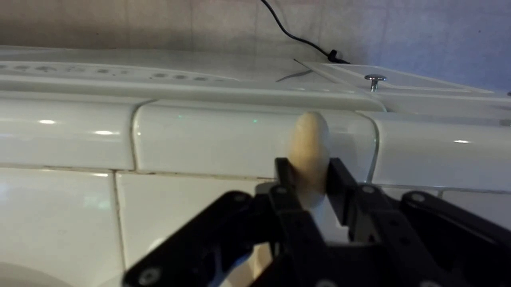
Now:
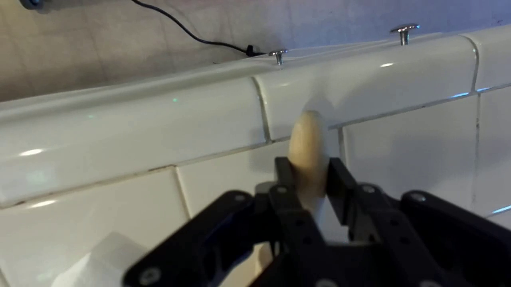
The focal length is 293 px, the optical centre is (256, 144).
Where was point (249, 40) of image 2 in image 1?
[335, 44]
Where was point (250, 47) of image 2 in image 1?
[333, 52]
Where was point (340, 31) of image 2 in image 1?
[433, 59]
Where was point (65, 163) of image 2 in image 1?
[193, 153]
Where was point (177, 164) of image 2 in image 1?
hidden
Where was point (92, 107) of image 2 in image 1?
[226, 112]
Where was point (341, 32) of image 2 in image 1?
[434, 59]
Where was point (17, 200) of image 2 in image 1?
[148, 171]
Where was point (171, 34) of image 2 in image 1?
[262, 21]
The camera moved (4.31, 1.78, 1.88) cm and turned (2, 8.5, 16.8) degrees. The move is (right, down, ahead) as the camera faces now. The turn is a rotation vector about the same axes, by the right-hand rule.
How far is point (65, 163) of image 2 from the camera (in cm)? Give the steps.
Match in image 1: (193, 153)
Lens distortion: small
With the camera's turn undone = (193, 153) rotated by (-2, -8.5, -16.8) degrees = (153, 189)
Shift in x = 153 - 65 = 88 px
Pixels from centre = 153 - 256 = -103 px
Depth = (focal length · move right - pixels from centre · move ahead) / shift = (293 · 4.31 - (-103) · 1.88) / 88 = (1262.83 - (-193.64)) / 88 = 1456.47 / 88 = 16.6 cm
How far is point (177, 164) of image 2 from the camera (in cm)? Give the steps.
Match in image 1: hidden, so can't triangulate
Depth ≈ 18.0 cm
